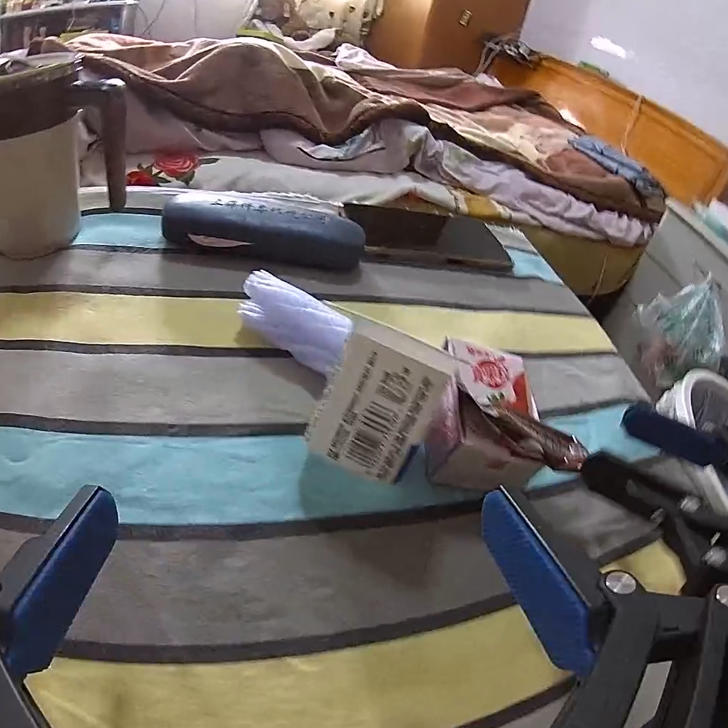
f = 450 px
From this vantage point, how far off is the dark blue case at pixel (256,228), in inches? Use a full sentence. The camera is separated from the dark blue case at pixel (256,228) by 11.7 in.
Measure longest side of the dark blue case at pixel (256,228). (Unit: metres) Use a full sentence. The true length of the dark blue case at pixel (256,228), not its pixel size, is 0.144 m.
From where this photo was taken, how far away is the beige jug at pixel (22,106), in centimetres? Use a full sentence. The depth of the beige jug at pixel (22,106) is 19.6 cm.
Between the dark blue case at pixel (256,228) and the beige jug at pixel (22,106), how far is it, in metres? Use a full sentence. A string stretched from the beige jug at pixel (22,106) to the dark blue case at pixel (256,228) would measure 0.179 m.
